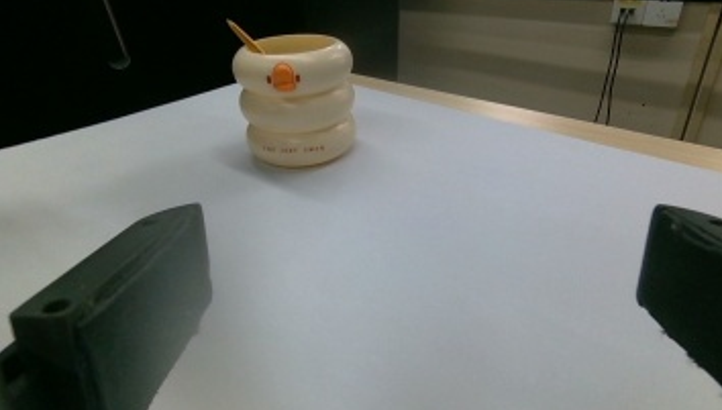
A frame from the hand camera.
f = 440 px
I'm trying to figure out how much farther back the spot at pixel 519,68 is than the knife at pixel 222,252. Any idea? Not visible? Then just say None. None
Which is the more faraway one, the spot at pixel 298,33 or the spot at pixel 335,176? the spot at pixel 298,33
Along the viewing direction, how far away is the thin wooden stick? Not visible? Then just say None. ~38.2 centimeters
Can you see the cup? yes
